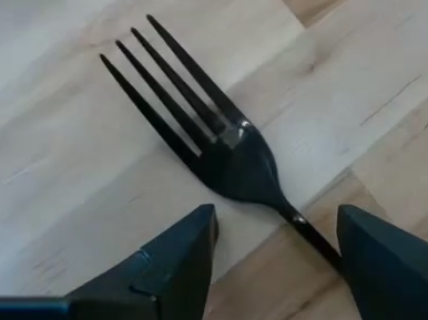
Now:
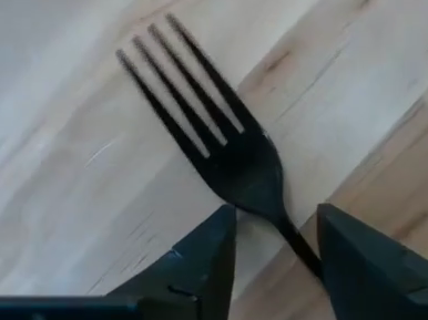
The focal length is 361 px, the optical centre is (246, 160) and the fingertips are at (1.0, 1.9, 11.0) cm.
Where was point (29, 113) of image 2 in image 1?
out of view
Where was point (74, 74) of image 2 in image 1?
[10, 91]
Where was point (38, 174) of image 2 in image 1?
out of view
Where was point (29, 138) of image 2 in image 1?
out of view
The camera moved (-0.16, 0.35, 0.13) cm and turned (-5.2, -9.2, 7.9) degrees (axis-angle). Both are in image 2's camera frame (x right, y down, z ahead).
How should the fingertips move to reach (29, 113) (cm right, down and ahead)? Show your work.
Same point in image 1: out of view, so can't triangulate
Depth by eye: about 9.9 cm
Right of the camera = (x - centre x) * depth / focal length = (29 - 246) * 9.9 / 361 = -6.0 cm
Down from the camera = (y - centre y) * depth / focal length = (113 - 160) * 9.9 / 361 = -1.3 cm
From the fingertips = (right, down, depth) - fingertips = (-6.0, -1.3, 9.9) - (1.0, 1.9, 11.0) = (-7.0, -3.2, -1.1) cm
Is that point where the fingertips would close? no
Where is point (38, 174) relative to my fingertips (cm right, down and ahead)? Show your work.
Same point in image 1: out of view, so can't triangulate
Depth by eye: about 9.9 cm
Right of the camera = (x - centre x) * depth / focal length = (38 - 246) * 9.9 / 361 = -5.7 cm
Down from the camera = (y - centre y) * depth / focal length = (174 - 160) * 9.9 / 361 = 0.4 cm
From the fingertips = (right, down, depth) - fingertips = (-5.7, 0.4, 9.9) - (1.0, 1.9, 11.0) = (-6.7, -1.5, -1.1) cm
Is that point where the fingertips would close? no
